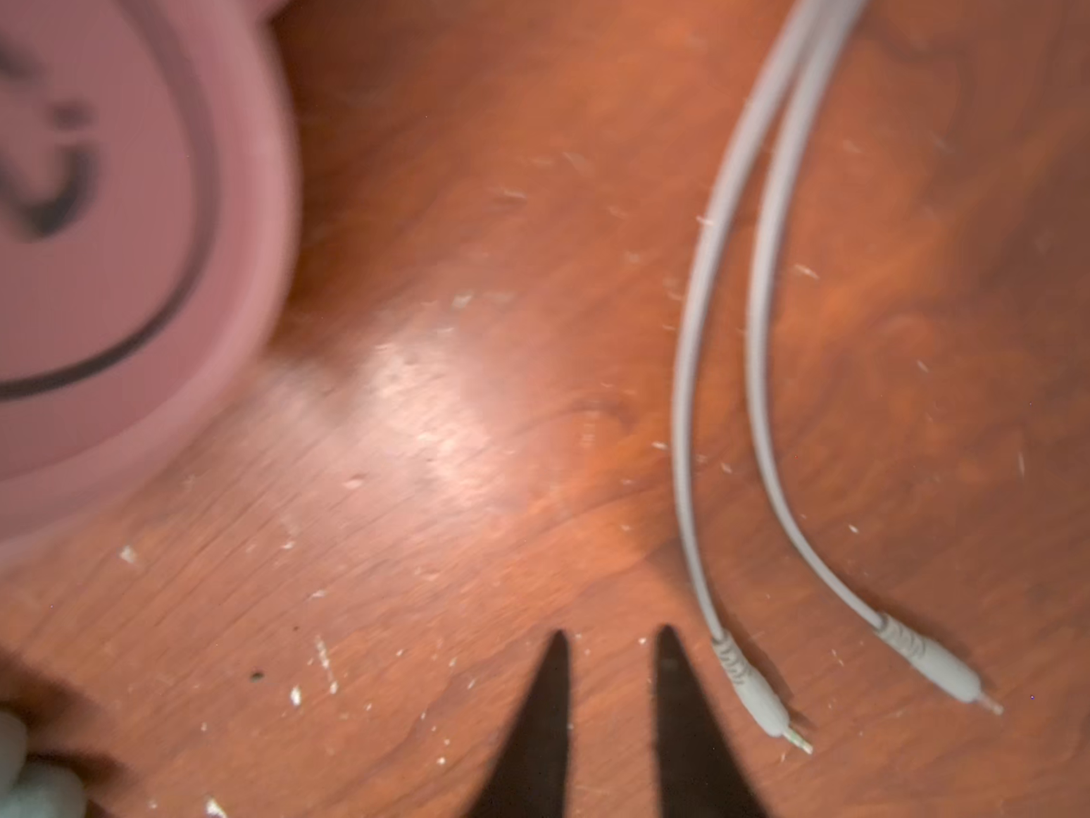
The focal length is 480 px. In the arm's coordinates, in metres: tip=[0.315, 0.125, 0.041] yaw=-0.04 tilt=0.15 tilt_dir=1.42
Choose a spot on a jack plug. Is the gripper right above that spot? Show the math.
Jack plug: pixel (762, 704)
Where the gripper would land: (605, 549)
Offset right in the image ≈ 0.045 m
Offset up in the image ≈ -0.045 m
Image right, in the arm's axes = (cos(yaw), sin(yaw)) = (cos(-0.04), sin(-0.04)) = (0.999, -0.040)
Image up, in the arm's axes = (-sin(yaw), cos(yaw)) = (0.040, 0.999)
Move = offset right × image right + offset up × image up = 0.045 × (0.999, -0.040) + (-0.045) × (0.040, 0.999) = (0.043, -0.047) m
Target = tip + move = (0.315, 0.125) + (0.043, -0.047) = (0.358, 0.078) m
Distance to move = √(0.043² + (-0.047)²) = 0.064 m
Lined up (within 0.02 m)? 0.064 ≥ 0.02, so no
